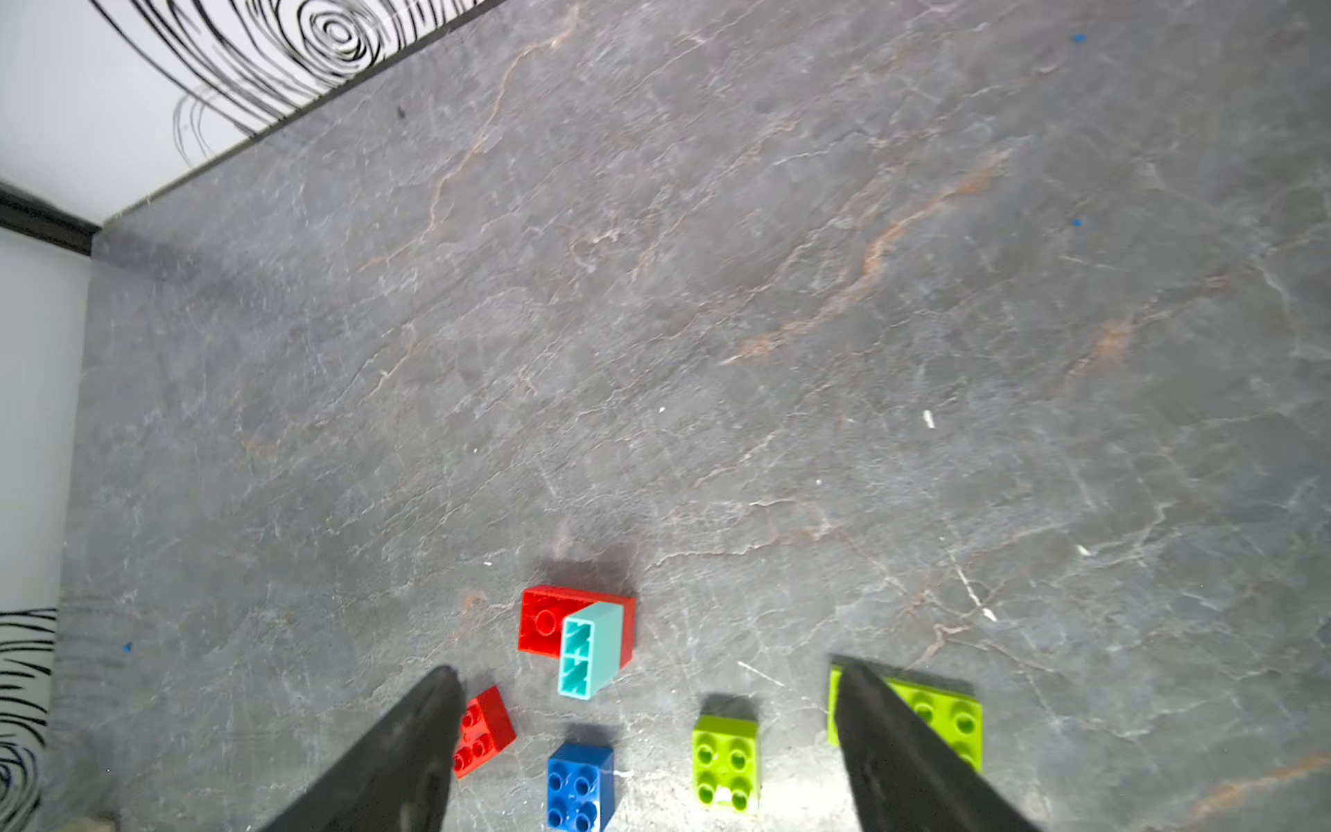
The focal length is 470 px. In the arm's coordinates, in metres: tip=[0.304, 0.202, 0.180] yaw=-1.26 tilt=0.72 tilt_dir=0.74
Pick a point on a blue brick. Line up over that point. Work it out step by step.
Blue brick: pixel (579, 772)
Where the gripper would land: (761, 572)
Error right in the picture ≈ -0.096 m
Error up in the picture ≈ -0.099 m
Picture right, in the arm's axes = (cos(yaw), sin(yaw)) = (cos(-1.26), sin(-1.26)) = (0.306, -0.952)
Picture up, in the arm's axes = (-sin(yaw), cos(yaw)) = (0.952, 0.306)
Move = error right · picture right + error up · picture up = -0.096 · (0.306, -0.952) + (-0.099) · (0.952, 0.306) = (-0.124, 0.061) m
New position = tip + move = (0.304, 0.202) + (-0.124, 0.061) = (0.180, 0.263) m
Distance to move = √((-0.124)² + 0.061²) = 0.138 m
Lined up before the move (within 0.02 m)? 0.138 ≥ 0.02, so no
